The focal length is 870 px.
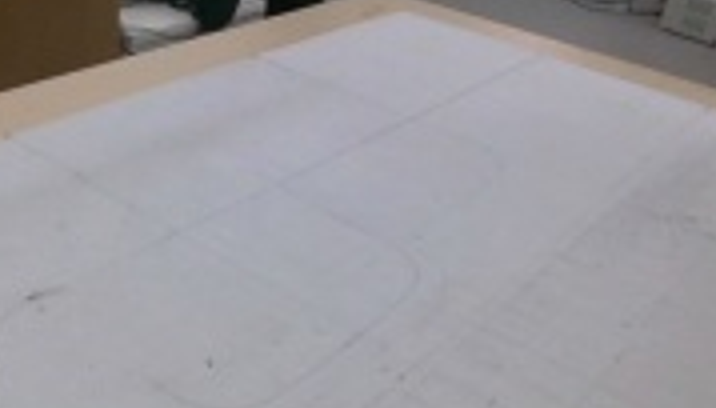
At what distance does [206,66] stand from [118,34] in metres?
1.573

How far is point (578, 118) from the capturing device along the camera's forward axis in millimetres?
591

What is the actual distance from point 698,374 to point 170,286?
214mm

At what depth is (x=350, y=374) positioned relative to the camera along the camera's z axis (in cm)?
32.8

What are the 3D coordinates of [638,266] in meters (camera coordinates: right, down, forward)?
(0.131, 0.029, 0.433)

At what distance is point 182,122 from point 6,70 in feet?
4.894

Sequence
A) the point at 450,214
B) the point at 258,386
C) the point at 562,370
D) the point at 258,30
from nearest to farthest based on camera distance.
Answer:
the point at 258,386, the point at 562,370, the point at 450,214, the point at 258,30

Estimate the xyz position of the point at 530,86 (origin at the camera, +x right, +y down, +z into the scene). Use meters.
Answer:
(0.120, -0.085, 0.636)

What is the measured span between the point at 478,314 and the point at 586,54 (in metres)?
0.414

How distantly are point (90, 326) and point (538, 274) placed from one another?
203 millimetres

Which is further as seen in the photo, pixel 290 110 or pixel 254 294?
pixel 290 110

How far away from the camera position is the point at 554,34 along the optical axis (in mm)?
3068

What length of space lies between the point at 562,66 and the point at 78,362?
0.482 metres

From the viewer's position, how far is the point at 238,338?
335mm

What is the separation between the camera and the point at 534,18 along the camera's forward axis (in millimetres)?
3201

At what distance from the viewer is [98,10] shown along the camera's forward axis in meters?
1.962

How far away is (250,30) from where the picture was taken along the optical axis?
0.685 meters

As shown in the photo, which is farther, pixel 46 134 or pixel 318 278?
pixel 46 134

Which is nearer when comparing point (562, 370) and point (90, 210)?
point (562, 370)

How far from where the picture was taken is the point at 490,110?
58.3cm

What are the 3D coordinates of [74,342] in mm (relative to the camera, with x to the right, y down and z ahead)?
(-107, 52, 318)

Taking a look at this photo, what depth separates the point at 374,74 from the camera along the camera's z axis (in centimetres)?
61.4

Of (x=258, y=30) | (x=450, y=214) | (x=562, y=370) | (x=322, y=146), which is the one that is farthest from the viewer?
(x=258, y=30)
